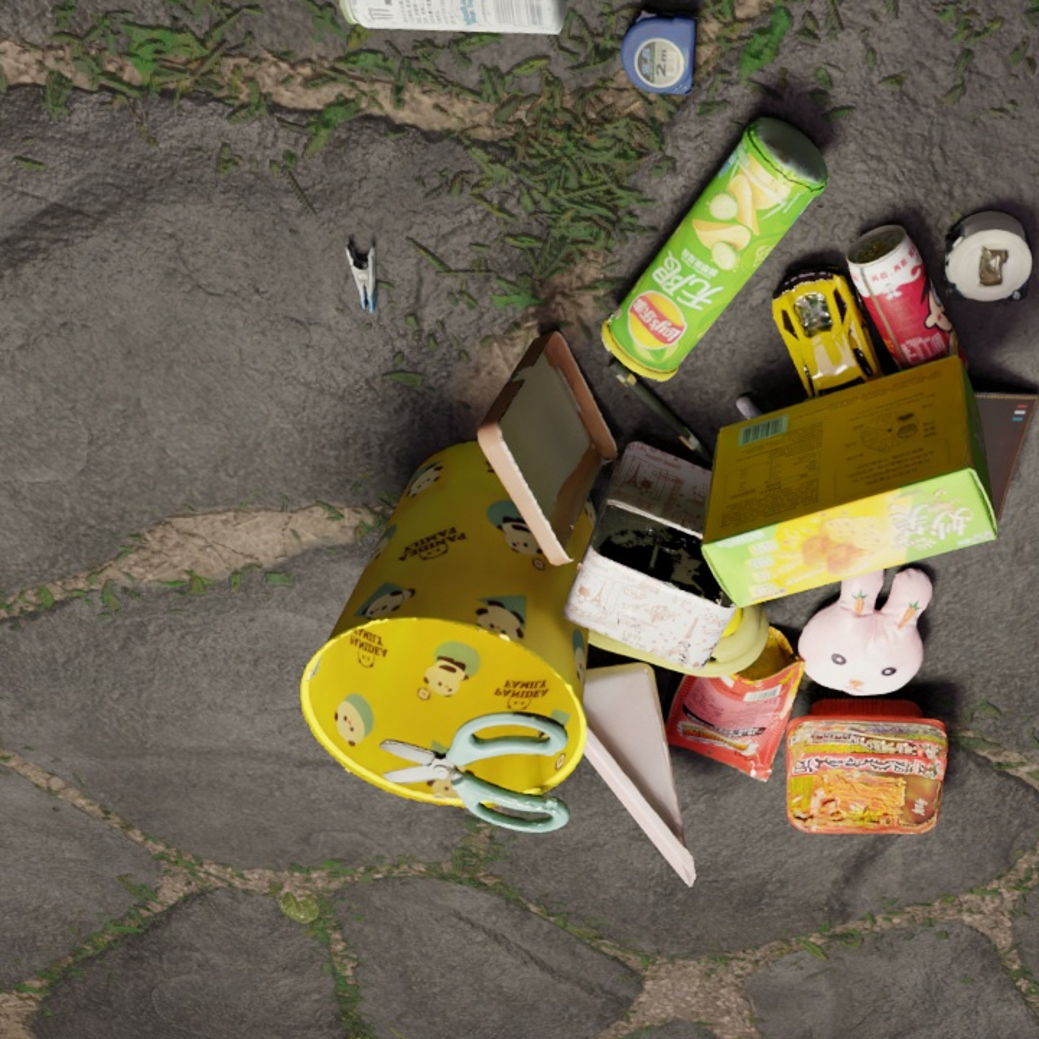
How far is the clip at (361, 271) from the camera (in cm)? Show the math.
Edges: (350, 238), (372, 313)
Real size across the line of sight ≈ 6.4 cm
Size in the image = sqrt((372 - 350)^2 + (313 - 238)^2) = 78 px
Focal length ≈ 1320 px
Distance from the camera = focal length * real size / size in the image = 1320 * 6.4 / 78 = 108.3 cm
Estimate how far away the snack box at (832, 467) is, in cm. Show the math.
Edges: (705, 529), (983, 452)
Real size across the line of sight ≈ 22.1 cm
Size in the image = sqrt((983 - 705)^2 + (529 - 452)^2) = 288 px
Distance from the camera = focal length * real size / size in the image = 1320 * 22.1 / 288 = 101.3 cm
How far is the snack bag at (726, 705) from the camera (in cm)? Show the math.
Edges: (770, 626), (724, 764)
Real size across the line of sight ≈ 15.0 cm
Size in the image = sqrt((770 - 724)^2 + (764 - 626)^2) = 145 px
Distance from the camera = focal length * real size / size in the image = 1320 * 15.0 / 145 = 136.6 cm
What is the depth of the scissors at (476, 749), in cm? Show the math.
Edges: (380, 746), (566, 746)
Real size across the line of sight ≈ 15.0 cm
Size in the image = 566 - 380 = 186 px
Distance from the camera = focal length * real size / size in the image = 1320 * 15.0 / 186 = 106.5 cm
